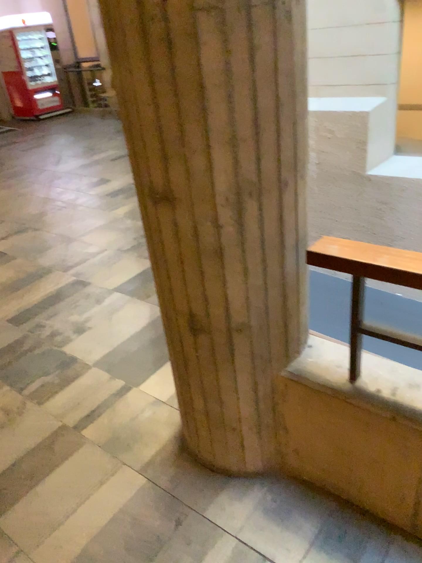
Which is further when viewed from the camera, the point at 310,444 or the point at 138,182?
the point at 310,444

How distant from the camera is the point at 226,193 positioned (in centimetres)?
122

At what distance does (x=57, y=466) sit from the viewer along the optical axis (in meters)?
1.90

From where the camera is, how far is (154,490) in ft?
5.71

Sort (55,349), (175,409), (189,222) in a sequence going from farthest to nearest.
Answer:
1. (55,349)
2. (175,409)
3. (189,222)

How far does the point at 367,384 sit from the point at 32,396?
162 centimetres

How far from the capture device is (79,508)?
5.62 feet

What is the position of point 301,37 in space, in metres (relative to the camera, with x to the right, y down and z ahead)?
(0.24, -0.63, 1.23)

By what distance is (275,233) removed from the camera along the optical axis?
52.3 inches

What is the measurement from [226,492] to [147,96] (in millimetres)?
1365

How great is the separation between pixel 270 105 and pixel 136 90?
0.33 metres

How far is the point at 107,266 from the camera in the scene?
350 cm

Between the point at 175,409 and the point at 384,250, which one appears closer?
the point at 384,250

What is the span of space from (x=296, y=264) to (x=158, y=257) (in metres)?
0.43

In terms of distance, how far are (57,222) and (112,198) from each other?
72cm

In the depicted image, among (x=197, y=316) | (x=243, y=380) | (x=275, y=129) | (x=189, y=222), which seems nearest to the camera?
(x=275, y=129)

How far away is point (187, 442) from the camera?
184 cm

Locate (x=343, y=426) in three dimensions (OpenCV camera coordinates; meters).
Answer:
(0.43, 0.48, 1.49)

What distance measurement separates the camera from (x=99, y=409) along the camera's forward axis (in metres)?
2.16

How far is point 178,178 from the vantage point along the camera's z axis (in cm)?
123

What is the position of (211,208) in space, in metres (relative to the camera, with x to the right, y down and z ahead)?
(0.00, -0.18, 1.25)

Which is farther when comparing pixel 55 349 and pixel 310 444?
pixel 55 349

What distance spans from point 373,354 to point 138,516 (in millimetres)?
1000
